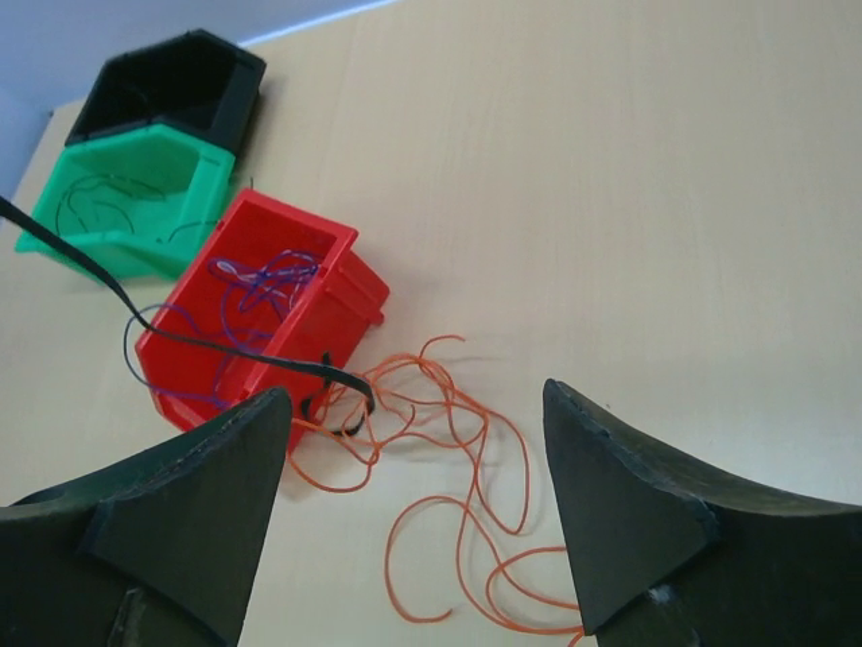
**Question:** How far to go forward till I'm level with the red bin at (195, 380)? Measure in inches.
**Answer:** About 6.2 in along the axis.

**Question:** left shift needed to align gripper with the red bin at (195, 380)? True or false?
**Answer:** true

